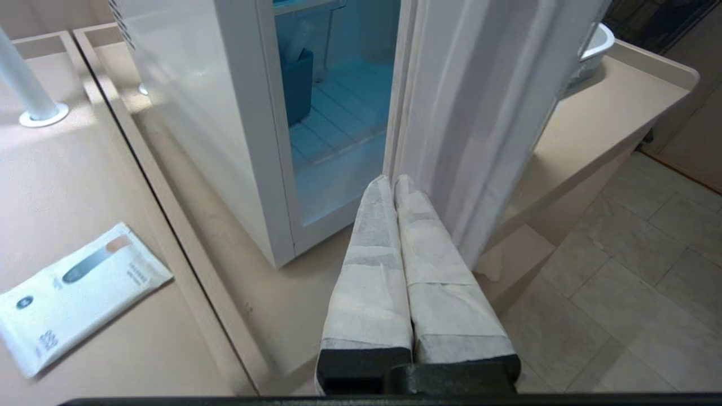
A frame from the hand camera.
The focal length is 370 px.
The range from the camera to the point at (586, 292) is 1.43 m.
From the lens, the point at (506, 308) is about 1.21 m away.
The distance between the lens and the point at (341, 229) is 0.40 m.
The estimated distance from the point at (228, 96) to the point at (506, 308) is 1.19 m.
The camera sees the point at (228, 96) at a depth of 0.23 m.
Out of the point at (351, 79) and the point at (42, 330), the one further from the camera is the point at (351, 79).
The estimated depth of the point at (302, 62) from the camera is 0.39 m.
